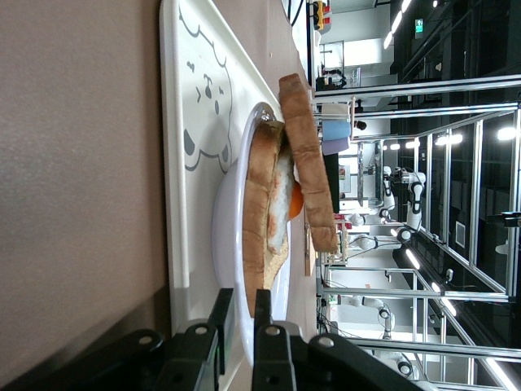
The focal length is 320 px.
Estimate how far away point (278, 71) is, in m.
0.550
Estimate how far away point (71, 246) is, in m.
0.109
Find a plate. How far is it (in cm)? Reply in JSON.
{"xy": [226, 220], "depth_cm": 22.1}
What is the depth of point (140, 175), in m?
0.151
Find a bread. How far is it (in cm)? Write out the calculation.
Location: (301, 130)
Endpoints: (288, 76), (330, 251)
Apparent size = √((330 - 288)² + (251 - 76)²) = 180 px
Physical size ≈ 11.9 cm
Distance from the camera = focal length × physical size / apparent size = 320 × 11.9 / 180 = 21.2 cm
